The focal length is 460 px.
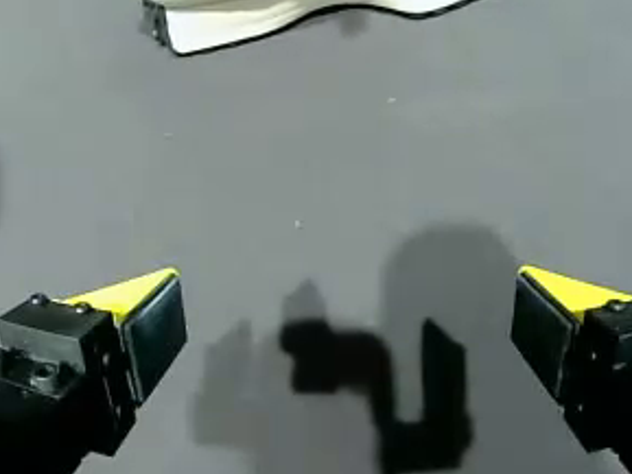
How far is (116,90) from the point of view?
27.4 cm

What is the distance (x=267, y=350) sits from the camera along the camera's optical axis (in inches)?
9.21

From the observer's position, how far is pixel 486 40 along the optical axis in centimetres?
25.2

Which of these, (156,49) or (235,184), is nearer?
(235,184)

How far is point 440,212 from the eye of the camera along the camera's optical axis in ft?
0.778

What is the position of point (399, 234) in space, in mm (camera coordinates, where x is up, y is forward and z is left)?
(1, 238, -42)

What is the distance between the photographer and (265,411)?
228 millimetres

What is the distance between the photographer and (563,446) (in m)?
0.205

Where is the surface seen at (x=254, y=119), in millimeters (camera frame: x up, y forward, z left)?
(67, 259, 36)

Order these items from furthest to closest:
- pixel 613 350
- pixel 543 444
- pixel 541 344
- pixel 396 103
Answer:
pixel 396 103
pixel 543 444
pixel 541 344
pixel 613 350

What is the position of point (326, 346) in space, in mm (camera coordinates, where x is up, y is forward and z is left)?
(-56, 231, -5)

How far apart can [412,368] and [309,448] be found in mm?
67

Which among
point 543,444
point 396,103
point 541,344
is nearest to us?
point 541,344

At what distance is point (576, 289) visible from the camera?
94 millimetres

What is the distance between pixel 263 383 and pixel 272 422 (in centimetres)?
2.2

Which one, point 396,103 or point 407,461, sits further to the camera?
point 396,103

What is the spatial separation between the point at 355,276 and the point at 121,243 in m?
0.133

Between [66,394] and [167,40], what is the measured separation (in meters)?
0.267

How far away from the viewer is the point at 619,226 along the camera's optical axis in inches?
8.74

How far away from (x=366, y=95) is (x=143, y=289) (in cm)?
18.8

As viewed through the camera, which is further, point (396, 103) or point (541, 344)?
point (396, 103)

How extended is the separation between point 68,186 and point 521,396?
0.933ft

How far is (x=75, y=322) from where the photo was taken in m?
0.080
